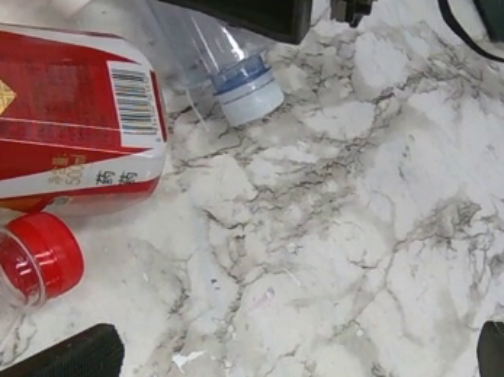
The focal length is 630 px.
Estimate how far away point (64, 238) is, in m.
0.228
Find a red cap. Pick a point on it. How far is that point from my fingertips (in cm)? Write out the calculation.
Where the fingertips would meet: pixel (297, 335), depth ≈ 14.9 cm
Red cap: pixel (38, 228), depth ≈ 22.3 cm
Forward = object depth − fingertip depth = 22.3 − 14.9 = 7.4 cm
Right of the fingertips ≈ -9.6 cm
Down from the fingertips ≈ -2.9 cm
Distance = √(forward² + right² + down²) = √(7.4² + (-9.6)² + (-2.9)²) = 12.5 cm
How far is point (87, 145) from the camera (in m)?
0.220
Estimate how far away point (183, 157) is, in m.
0.330
